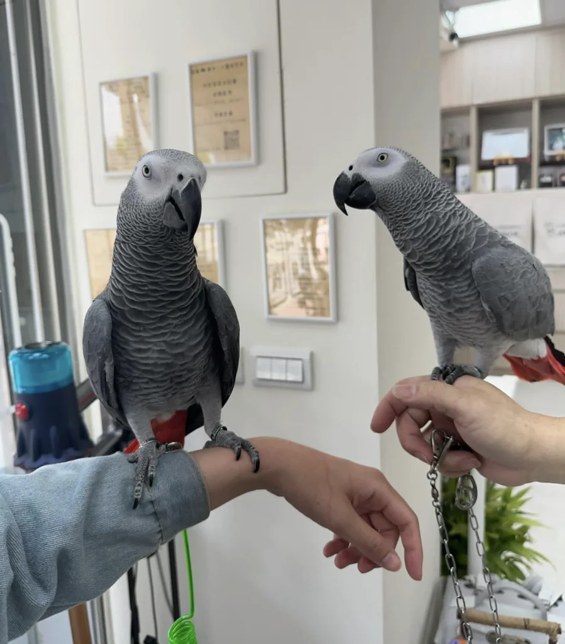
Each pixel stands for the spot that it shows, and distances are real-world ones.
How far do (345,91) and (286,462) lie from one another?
769 millimetres

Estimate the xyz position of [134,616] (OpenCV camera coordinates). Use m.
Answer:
(-0.31, 0.62, 1.10)

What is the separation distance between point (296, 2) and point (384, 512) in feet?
3.32

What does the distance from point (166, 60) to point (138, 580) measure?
1369 millimetres

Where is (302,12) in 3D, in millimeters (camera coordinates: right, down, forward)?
(42, -643, 1075)

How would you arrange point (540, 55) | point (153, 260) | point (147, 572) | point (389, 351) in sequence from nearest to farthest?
1. point (153, 260)
2. point (389, 351)
3. point (147, 572)
4. point (540, 55)

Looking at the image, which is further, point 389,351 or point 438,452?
point 389,351

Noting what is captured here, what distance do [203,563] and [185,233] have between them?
1217 mm

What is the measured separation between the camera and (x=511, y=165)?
1803mm

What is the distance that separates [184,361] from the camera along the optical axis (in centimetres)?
63

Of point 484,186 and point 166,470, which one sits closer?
point 166,470

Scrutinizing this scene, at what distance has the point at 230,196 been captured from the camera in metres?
1.18

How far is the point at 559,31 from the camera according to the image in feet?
9.30

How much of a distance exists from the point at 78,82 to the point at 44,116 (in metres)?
0.12

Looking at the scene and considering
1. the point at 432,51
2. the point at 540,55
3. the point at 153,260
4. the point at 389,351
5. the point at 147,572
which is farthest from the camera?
the point at 540,55

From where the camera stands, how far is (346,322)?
1184mm

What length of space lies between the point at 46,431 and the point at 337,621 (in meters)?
0.92

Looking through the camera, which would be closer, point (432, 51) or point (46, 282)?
point (432, 51)

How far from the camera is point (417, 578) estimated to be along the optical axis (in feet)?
2.37

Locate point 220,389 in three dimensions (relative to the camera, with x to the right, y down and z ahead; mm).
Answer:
(-84, 92, 703)

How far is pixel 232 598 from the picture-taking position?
56.9 inches

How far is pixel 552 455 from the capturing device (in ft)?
2.15

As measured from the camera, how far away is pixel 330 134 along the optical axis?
1113mm
